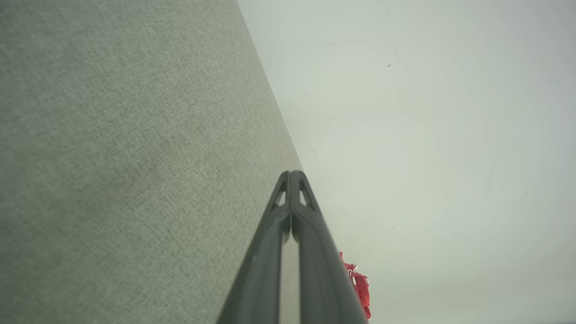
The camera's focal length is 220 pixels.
the depth at the point at (x=123, y=16) in m? Round it.
0.16 meters
Which is more close to camera, the point at (x=177, y=48) or the point at (x=436, y=85)?
The point at (x=177, y=48)
Guess how far the point at (x=478, y=87) is from the lens. (Unit: m) Round it.
0.52 meters
How far does the camera sit from the point at (x=388, y=124) in m? Round it.
0.60 meters
